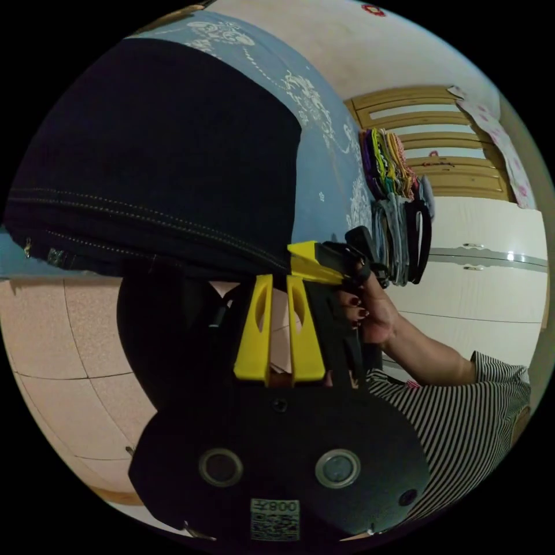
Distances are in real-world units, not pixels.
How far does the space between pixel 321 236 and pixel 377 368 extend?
1.154ft

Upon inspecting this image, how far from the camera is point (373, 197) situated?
0.67 m

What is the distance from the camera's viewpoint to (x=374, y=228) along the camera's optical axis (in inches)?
24.43

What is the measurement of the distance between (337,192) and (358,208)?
0.17 metres

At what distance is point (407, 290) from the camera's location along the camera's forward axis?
113.0 cm

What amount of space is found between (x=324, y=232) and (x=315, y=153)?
0.18m

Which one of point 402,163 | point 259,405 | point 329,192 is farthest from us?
point 402,163

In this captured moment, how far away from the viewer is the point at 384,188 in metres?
0.58

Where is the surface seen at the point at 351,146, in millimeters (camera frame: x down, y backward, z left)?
(-543, -473, -284)

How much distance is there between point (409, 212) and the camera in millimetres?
486

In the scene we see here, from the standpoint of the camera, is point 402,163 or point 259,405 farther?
point 402,163

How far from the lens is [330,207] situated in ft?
1.10

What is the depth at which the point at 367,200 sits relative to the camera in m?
0.58

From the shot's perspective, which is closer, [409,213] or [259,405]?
[259,405]

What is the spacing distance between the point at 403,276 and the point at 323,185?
1.752ft

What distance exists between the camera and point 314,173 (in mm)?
286

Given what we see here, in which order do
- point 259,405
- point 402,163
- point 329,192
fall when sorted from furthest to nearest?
1. point 402,163
2. point 329,192
3. point 259,405

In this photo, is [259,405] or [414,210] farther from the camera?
[414,210]

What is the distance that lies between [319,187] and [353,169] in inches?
12.79

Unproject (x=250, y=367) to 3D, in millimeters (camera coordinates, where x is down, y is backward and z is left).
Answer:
(35, -61, 12)

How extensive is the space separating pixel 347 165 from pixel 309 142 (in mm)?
232

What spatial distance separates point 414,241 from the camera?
50.1cm

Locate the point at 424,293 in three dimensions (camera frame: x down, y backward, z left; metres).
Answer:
(0.094, -1.027, -1.199)
